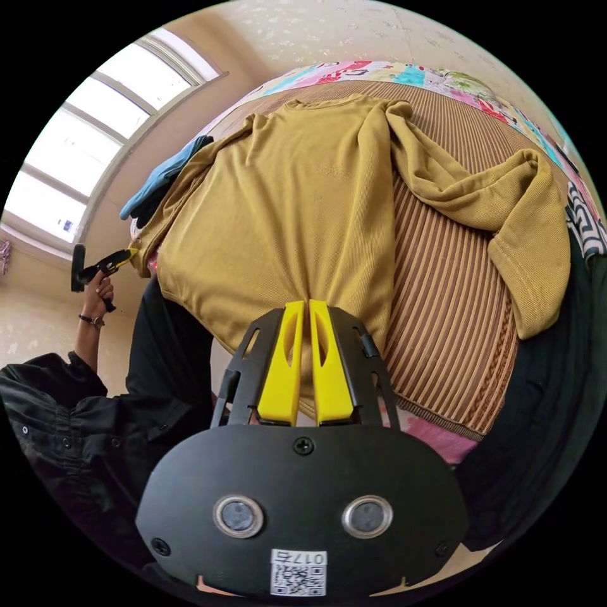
Query: The spot at [454, 259] and the spot at [398, 372]: distance? (in centimeters) Answer in JSON.
Result: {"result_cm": 12.7}
Query: distance the spot at [282, 376] and the spot at [241, 397]
(in centimeters) Answer in JSON.
Result: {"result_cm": 2.0}
Query: Please report the distance between the lens and the spot at [398, 372]. (in centimeters) Answer in JSON.
Result: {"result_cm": 13.9}
Query: Assess if the spot at [419, 260] is at a larger distance from the camera than the spot at [241, 397]. Answer in JSON.
Result: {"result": true}
